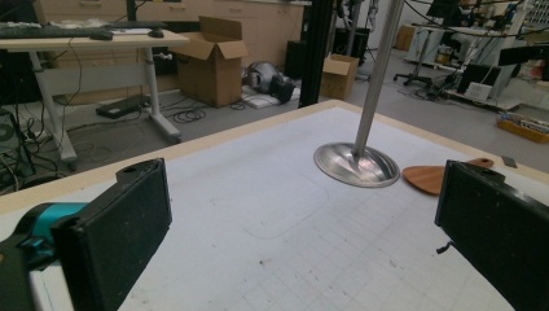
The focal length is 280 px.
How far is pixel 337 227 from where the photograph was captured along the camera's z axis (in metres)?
0.356

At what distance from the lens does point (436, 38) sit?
3.772 metres

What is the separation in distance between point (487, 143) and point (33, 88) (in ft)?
11.196

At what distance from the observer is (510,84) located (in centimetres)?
326.9

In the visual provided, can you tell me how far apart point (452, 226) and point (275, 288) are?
8.88 inches

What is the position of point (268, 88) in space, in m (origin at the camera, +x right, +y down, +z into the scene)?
(-0.058, -0.616, 2.600)

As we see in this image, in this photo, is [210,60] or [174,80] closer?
[210,60]

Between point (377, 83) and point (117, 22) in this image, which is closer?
point (377, 83)

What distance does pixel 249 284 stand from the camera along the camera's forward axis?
0.278 metres

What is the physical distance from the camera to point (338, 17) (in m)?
3.434

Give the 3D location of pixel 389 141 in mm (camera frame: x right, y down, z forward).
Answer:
(240, -29, 591)

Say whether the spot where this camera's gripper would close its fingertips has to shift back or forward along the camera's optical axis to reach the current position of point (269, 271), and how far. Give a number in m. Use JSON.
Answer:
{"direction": "forward", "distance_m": 0.180}

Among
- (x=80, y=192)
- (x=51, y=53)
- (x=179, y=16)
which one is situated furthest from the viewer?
(x=179, y=16)

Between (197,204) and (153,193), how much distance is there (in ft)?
1.016

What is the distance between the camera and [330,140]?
57.4 centimetres

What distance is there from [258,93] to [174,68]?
788 millimetres

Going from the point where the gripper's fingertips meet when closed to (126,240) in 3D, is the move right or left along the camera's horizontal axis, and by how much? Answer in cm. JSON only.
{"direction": "left", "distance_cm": 4.4}

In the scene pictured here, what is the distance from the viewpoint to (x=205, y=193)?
15.56 inches

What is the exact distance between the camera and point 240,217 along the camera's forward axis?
360mm

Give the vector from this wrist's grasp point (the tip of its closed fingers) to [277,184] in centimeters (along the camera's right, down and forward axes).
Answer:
(-0.5, 3.7, 31.3)

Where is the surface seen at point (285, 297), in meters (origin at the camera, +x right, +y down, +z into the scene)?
(0.010, 0.136, 0.269)

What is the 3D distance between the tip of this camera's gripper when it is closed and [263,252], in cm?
22.5

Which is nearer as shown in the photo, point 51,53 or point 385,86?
point 51,53

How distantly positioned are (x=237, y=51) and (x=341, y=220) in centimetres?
210.0

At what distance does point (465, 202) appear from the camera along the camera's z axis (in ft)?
0.266

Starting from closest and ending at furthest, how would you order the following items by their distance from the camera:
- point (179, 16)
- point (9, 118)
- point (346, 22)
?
point (9, 118)
point (179, 16)
point (346, 22)

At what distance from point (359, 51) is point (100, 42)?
307.2 centimetres
